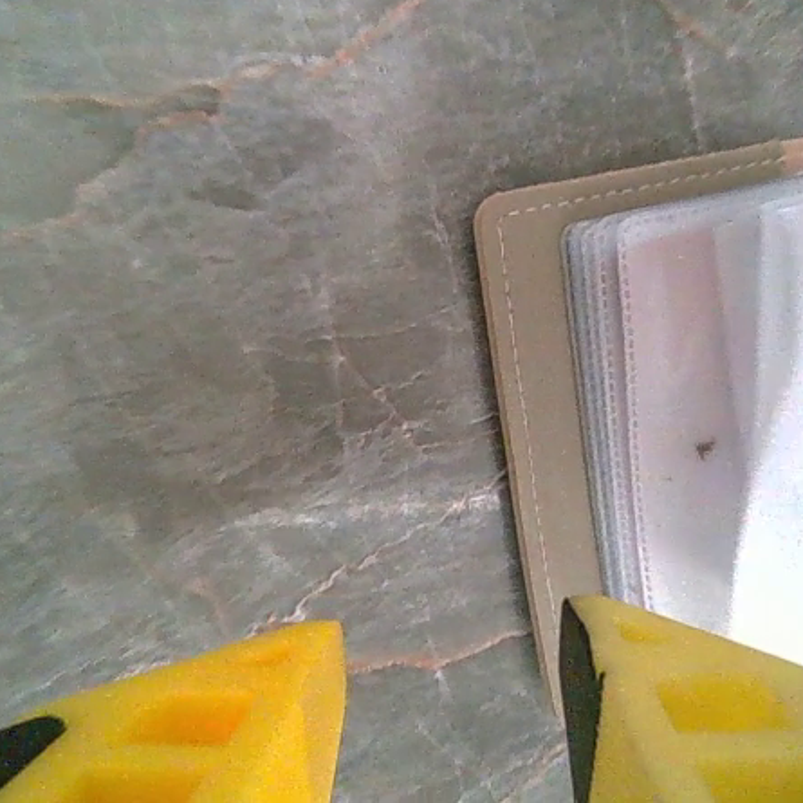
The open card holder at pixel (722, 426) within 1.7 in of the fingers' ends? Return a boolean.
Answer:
false
